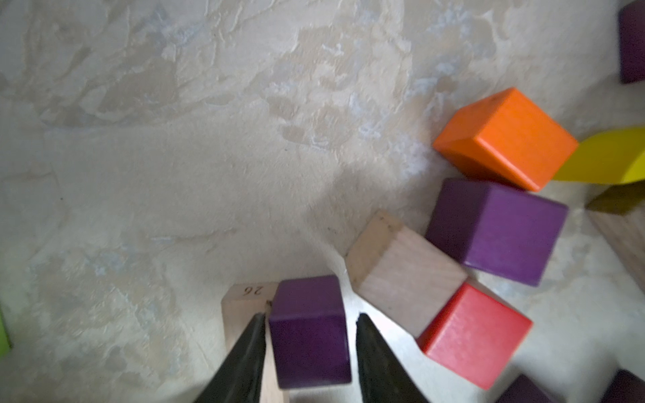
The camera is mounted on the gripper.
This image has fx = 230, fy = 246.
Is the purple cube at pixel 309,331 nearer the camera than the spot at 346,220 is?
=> yep
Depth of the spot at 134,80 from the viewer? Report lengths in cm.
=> 10.1 cm
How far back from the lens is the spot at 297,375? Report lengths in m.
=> 0.084 m
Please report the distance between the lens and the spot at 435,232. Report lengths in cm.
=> 9.7 cm
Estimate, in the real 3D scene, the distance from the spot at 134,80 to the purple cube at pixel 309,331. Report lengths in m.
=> 0.124 m
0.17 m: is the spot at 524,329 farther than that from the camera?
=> nope
